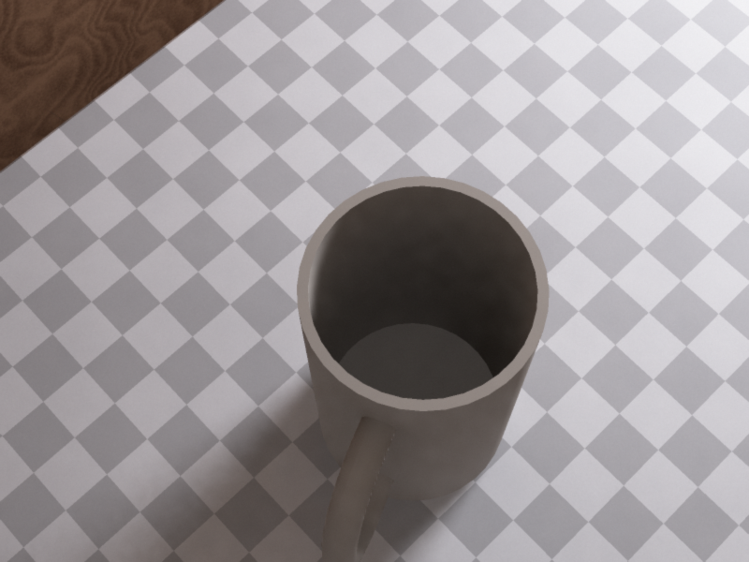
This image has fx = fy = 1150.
Input: Is it the case that point [272, 447] lies farther from the camera than point [489, 432]? Return a boolean.
Output: True
Input: Is it the case that point [409, 320] lies farther from the camera than point [500, 418]? Return a boolean.
Output: True
Input: distance camera point [332, 442]
Measure in cm.
Output: Roughly 38 centimeters.
Input: camera to the mug near [415, 331] distance pls
Measure in cm.
Output: Looks like 42 centimeters.
Input: Tell me the distance between point [489, 432] and the mug near [415, 331]. Measure in cm.
Output: 8 centimeters
Input: Give the depth of point [445, 288] relative to the camera. Measure in cm.
Output: Point [445, 288] sits about 38 centimeters away.
